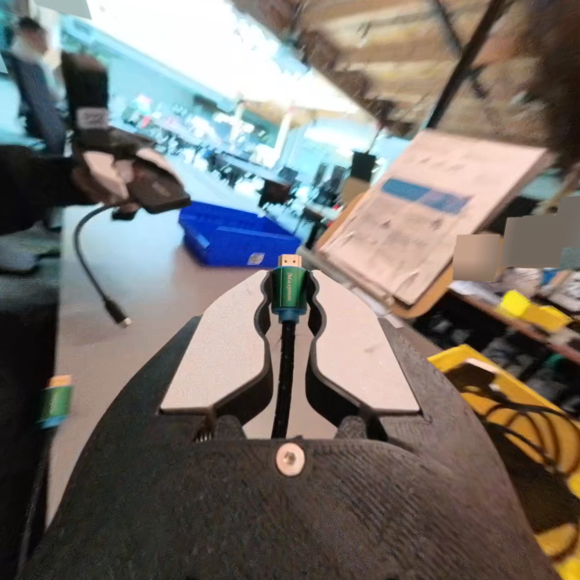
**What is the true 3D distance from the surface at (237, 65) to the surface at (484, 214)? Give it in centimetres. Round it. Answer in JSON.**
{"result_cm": 642}

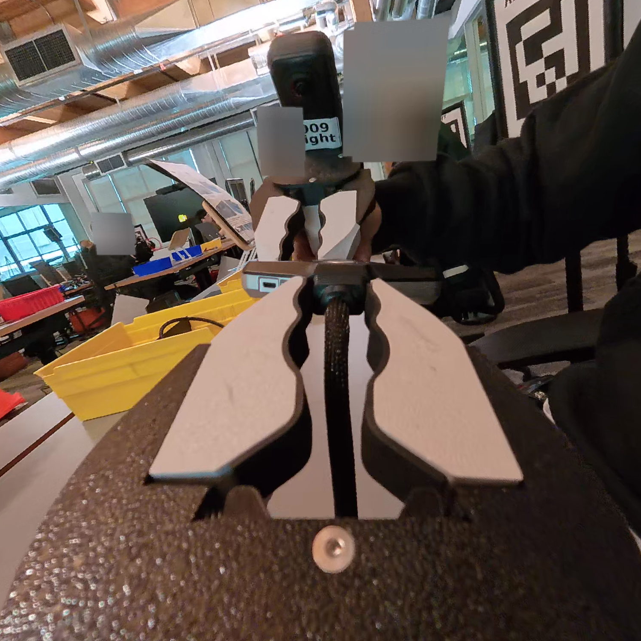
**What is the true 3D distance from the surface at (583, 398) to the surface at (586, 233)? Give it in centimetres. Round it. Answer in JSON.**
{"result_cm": 18}

